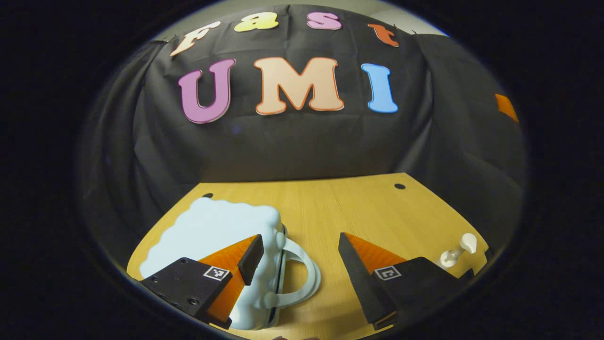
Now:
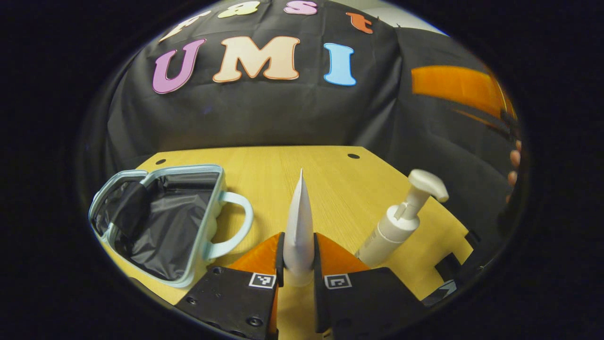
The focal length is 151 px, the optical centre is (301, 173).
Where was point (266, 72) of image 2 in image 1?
[311, 103]
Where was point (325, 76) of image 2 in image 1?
[369, 104]
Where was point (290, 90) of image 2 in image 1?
[338, 122]
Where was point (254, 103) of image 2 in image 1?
[303, 137]
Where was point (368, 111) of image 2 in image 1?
[409, 136]
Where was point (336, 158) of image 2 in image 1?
[384, 190]
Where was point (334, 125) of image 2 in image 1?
[380, 154]
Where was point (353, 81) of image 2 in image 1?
[395, 107]
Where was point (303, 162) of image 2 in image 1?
[355, 196]
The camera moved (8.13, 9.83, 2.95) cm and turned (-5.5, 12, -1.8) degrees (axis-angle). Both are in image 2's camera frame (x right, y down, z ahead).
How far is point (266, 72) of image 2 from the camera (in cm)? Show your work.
Same point in image 1: (311, 103)
Lens distortion: too large to triangulate
Depth ≈ 46.0 cm
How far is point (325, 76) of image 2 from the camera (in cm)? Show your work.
Same point in image 1: (369, 104)
Lens distortion: too large to triangulate
Depth ≈ 52.0 cm
